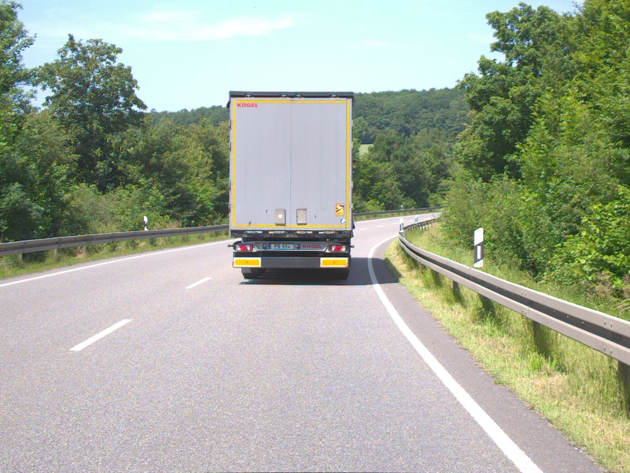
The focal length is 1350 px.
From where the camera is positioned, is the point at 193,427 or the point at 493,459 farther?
the point at 193,427

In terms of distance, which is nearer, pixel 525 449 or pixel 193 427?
pixel 525 449

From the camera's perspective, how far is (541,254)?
3179 centimetres

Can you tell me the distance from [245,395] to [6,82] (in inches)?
1409

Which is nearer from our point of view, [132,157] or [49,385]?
[49,385]

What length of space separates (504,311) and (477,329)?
952 millimetres

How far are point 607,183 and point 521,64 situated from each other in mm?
36735

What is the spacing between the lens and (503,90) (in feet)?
199

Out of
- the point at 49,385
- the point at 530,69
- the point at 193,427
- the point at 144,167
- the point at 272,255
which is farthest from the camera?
the point at 144,167

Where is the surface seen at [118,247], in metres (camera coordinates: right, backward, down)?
(-6.63, -45.47, 0.36)

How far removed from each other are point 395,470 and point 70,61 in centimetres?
7066

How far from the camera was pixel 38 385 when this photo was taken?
11.8 metres

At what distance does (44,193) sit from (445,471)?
109ft

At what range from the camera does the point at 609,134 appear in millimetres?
26111

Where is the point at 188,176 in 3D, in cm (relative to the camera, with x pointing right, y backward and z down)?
(-711, -7549, -334)

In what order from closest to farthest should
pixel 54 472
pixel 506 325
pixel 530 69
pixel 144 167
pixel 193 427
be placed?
pixel 54 472, pixel 193 427, pixel 506 325, pixel 530 69, pixel 144 167

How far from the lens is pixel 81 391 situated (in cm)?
1136

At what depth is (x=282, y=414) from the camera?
10.3 m

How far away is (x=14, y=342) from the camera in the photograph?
15.5 metres

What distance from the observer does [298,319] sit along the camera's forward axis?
19.3 meters

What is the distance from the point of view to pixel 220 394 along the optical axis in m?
11.3

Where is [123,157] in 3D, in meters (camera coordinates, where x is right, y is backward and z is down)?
(-10.54, -74.15, -4.32)

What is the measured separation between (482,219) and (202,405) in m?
33.6
